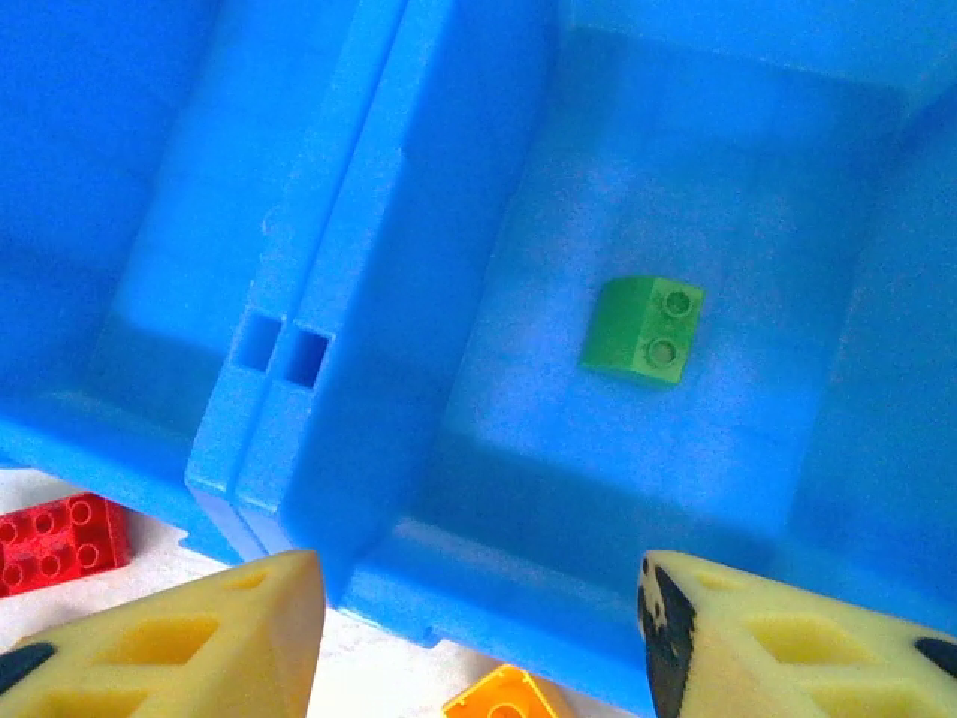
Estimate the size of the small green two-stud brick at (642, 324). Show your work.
Actual span ≈ 3.2 cm
Endpoints: (630, 375), (655, 277)
Span in the image = √((655 - 630)² + (375 - 277)²) = 101 px
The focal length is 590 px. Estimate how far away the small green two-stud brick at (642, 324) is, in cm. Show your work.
Depth = focal length × actual span / span in the image = 590 × 3.2 / 101 = 18.7 cm
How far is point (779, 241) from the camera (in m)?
0.209
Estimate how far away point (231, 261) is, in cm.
24.1
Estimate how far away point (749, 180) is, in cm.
21.3
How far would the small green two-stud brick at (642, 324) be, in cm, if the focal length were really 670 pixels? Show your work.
Depth = focal length × actual span / span in the image = 670 × 3.2 / 101 = 21.2 cm
